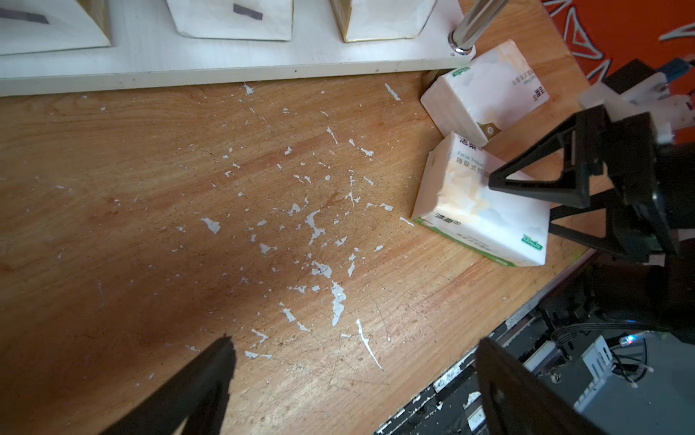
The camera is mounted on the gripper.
Distance of the surface at (122, 132) from the lens (inches)? Digits only.
8.9
Distance of the surface at (66, 122) from the lens (inches)? Digits only.
8.5
Distance of the surface at (79, 36) from the lens (inches)? Digits only.
6.3
Distance of the surface at (333, 198) from the lens (inches)? Digits only.
10.4
Distance of the surface at (287, 30) from the lens (inches)? Digits only.
7.8
Distance of the surface at (128, 409) from the lens (inches)? Digits only.
7.3
Could you tell me how far apart the surface at (128, 409) and the surface at (122, 132) really are (inches)? Digits only.
8.6
